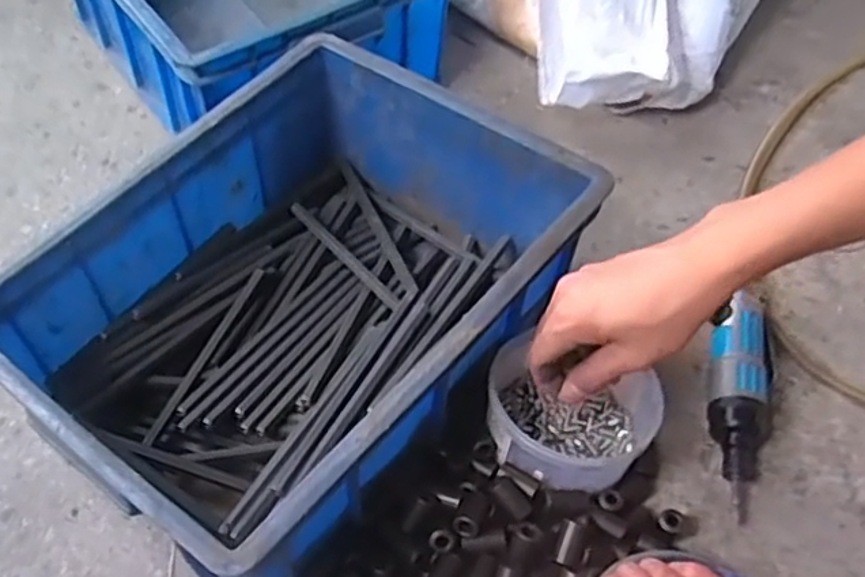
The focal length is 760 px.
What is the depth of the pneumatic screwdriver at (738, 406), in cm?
59.7
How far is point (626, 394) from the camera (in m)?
0.530
